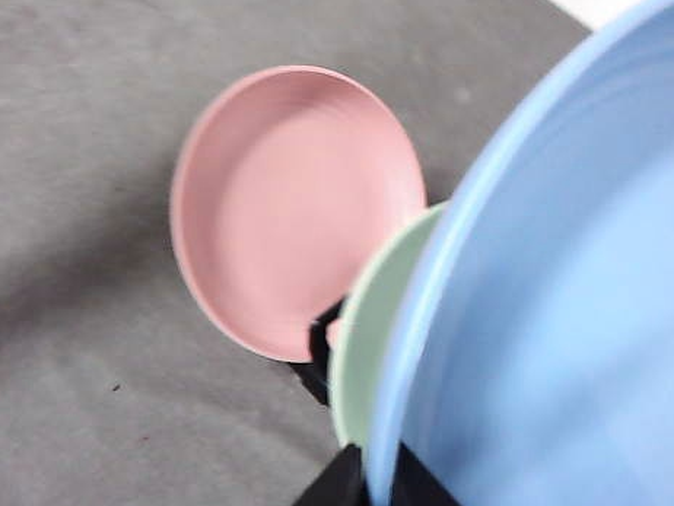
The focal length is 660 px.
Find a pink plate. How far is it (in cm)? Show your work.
Pixel: (296, 178)
Opposite edges: (202, 308), (367, 89)
Span in the image = √((367 - 202)² + (308 - 89)²) = 274 px
Real span ≈ 18.7 cm
Depth = focal length · real span / span in the image = 660 · 18.7 / 274 = 45.0 cm
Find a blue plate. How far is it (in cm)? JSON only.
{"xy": [604, 374], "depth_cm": 15.6}
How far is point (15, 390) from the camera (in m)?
0.45
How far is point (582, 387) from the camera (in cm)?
15.5
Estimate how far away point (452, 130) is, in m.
0.64
